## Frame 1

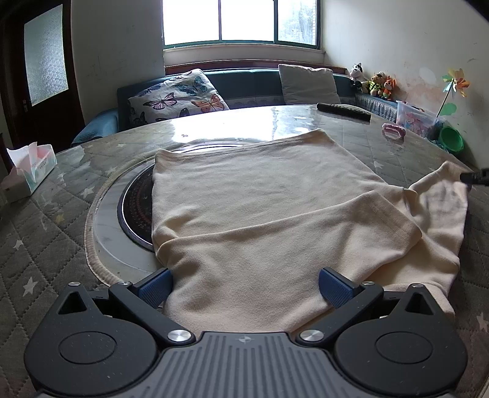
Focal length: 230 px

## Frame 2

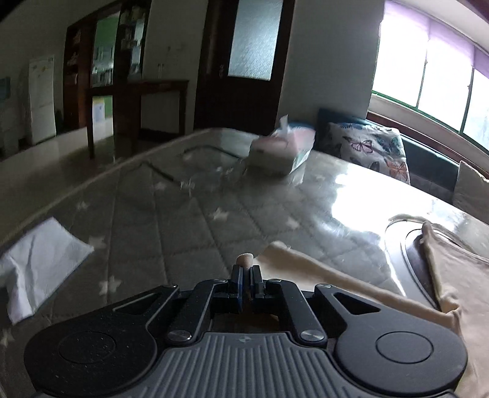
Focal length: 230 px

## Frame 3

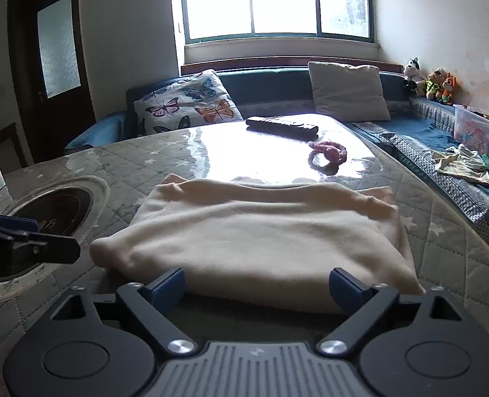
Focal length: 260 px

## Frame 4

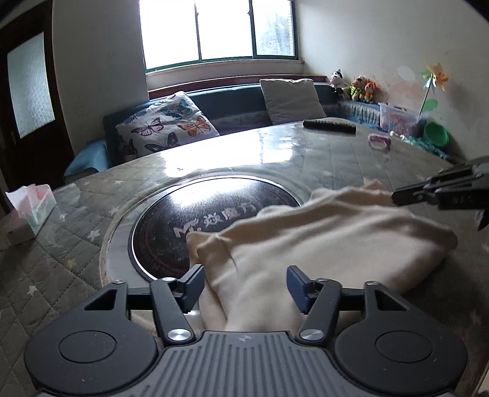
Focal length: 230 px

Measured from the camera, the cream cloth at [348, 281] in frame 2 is 159 mm away.
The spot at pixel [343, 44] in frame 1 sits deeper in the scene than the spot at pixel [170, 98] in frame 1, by 677 mm.
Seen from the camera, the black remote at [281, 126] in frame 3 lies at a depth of 507 mm.
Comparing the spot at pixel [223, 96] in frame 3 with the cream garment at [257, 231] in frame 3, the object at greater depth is the spot at pixel [223, 96] in frame 3.
